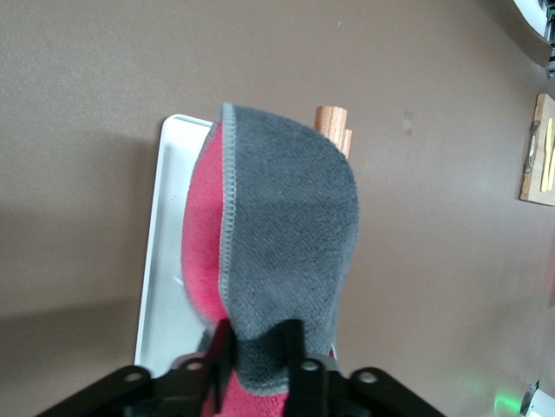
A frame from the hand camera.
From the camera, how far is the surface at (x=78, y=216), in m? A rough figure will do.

0.21 m

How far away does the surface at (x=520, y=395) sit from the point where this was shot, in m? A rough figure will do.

1.05 m

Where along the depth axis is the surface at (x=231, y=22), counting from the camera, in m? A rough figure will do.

0.26 m

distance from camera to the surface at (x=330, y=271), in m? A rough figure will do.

0.15 m

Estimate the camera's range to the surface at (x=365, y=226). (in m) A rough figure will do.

0.40 m

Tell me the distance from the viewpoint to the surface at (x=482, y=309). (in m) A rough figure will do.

0.71 m

